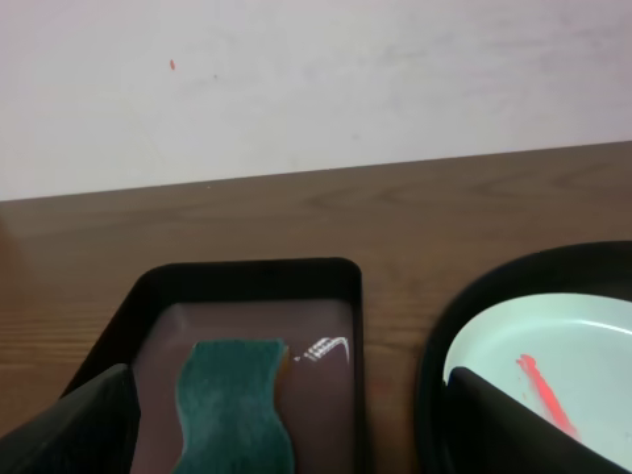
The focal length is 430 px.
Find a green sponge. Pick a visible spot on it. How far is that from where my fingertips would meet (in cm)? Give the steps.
Where the fingertips would meet: at (286, 389), depth ≈ 9.5 cm
Green sponge: at (232, 428), depth ≈ 24.4 cm
Forward = object depth − fingertip depth = 24.4 − 9.5 = 14.9 cm
Right of the fingertips ≈ -3.2 cm
Down from the fingertips ≈ 7.6 cm
Total distance = √(forward² + right² + down²) = √(14.9² + (-3.2)² + 7.6²) = 17.0 cm
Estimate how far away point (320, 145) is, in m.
0.595
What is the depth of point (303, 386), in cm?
29.6
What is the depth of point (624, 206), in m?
0.433
